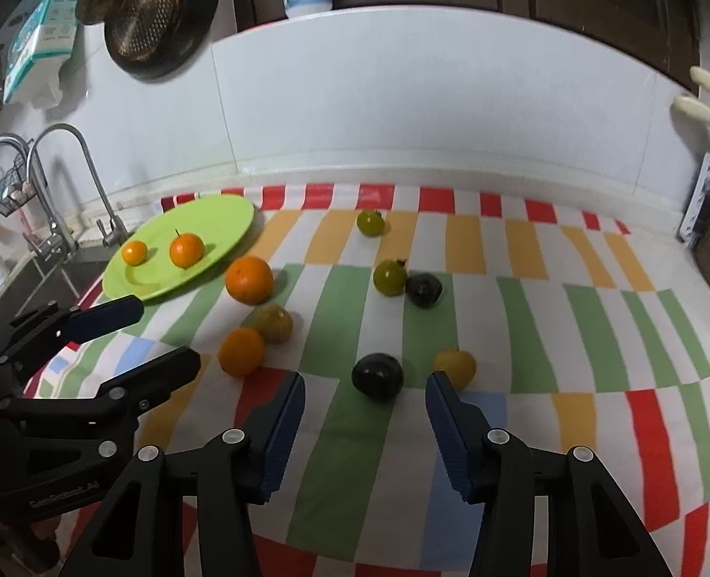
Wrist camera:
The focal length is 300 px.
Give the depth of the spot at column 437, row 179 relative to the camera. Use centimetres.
34.2 centimetres.
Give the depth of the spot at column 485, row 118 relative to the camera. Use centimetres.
29.0 centimetres.
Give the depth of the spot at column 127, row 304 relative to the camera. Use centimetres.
15.0 centimetres.
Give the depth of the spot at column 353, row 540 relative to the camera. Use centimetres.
11.1 centimetres.
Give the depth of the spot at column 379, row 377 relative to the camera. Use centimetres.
16.1 centimetres.
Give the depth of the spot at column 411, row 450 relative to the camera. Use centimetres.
14.7 centimetres.
